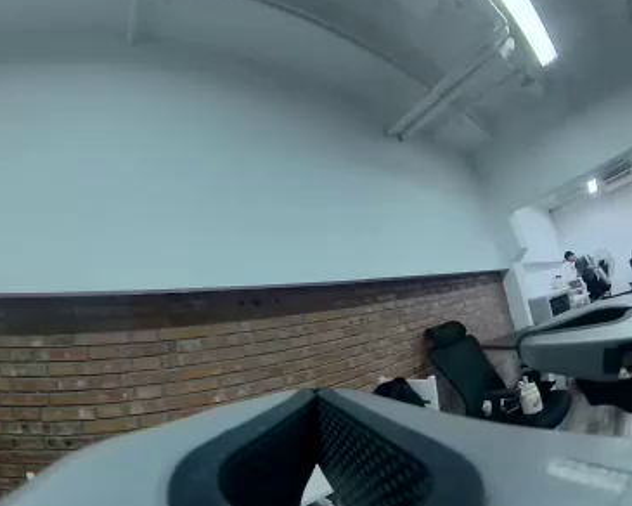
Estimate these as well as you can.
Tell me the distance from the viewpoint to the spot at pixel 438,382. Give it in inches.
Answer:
Roughly 65.8 in.
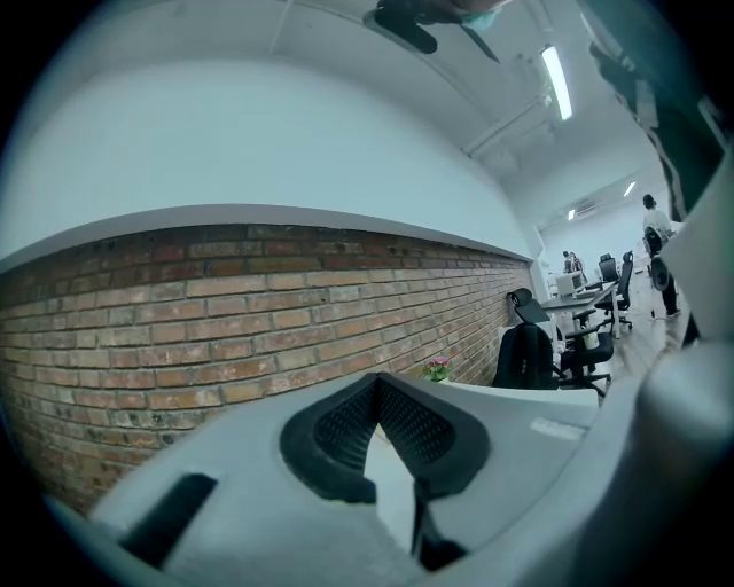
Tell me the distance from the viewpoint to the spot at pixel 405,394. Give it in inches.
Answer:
Roughly 3.2 in.
